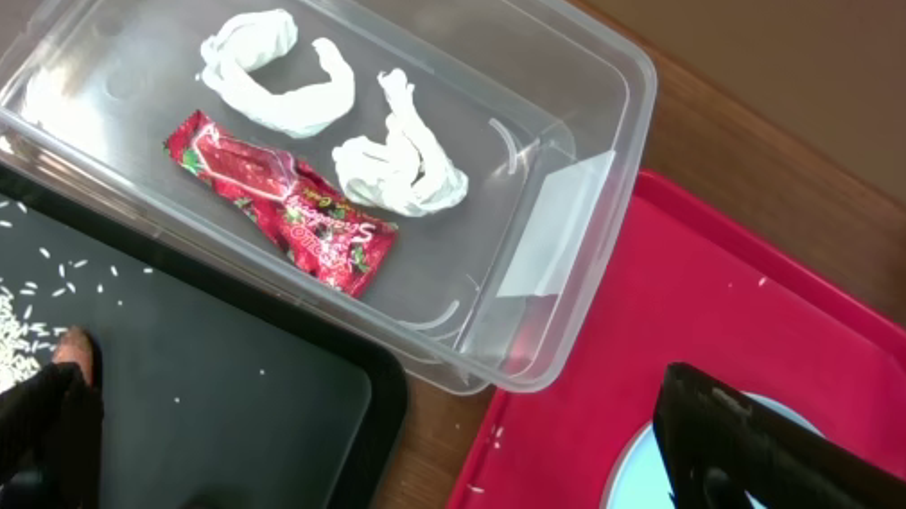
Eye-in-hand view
From the fingertips, the distance to the red wrapper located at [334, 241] comes to 22.8 centimetres.
